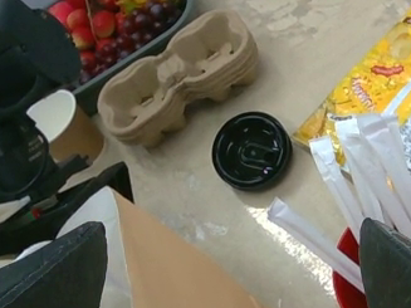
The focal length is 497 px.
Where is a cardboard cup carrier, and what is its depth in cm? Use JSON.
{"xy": [176, 75], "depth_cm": 60.7}
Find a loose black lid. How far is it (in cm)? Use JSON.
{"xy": [252, 148], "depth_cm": 56.8}
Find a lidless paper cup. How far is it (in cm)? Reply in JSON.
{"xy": [63, 119], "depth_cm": 63.0}
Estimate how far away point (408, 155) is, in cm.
47.9
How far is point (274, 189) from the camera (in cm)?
55.6
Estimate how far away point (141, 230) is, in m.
0.288
